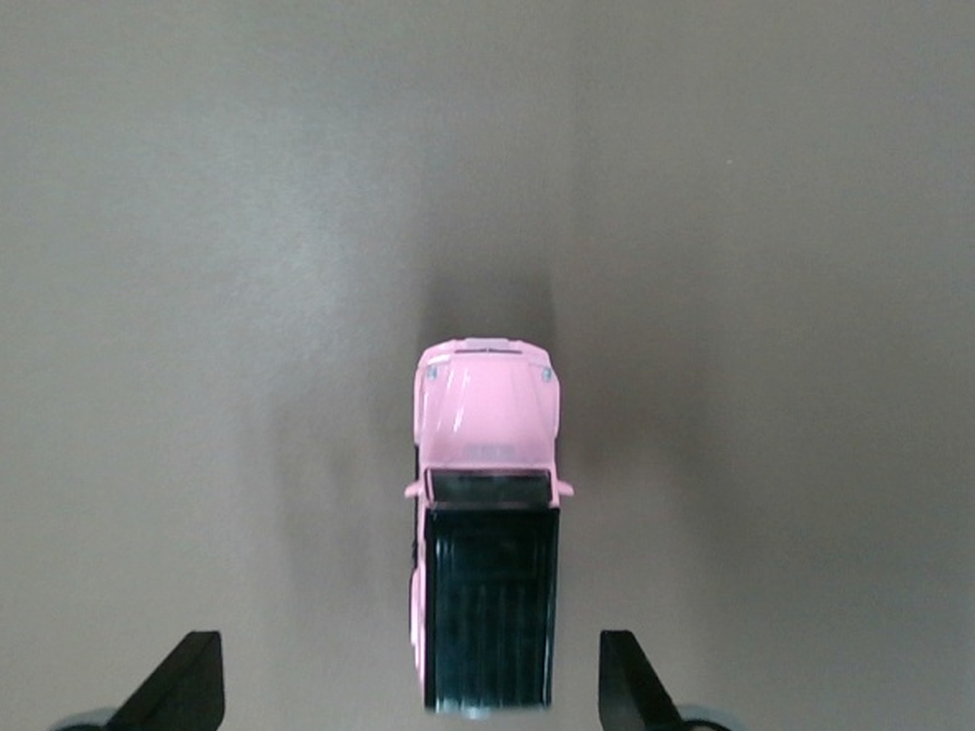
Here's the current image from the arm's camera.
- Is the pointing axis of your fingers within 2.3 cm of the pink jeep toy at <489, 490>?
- no
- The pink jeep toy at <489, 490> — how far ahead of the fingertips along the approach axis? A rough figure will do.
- 1 in
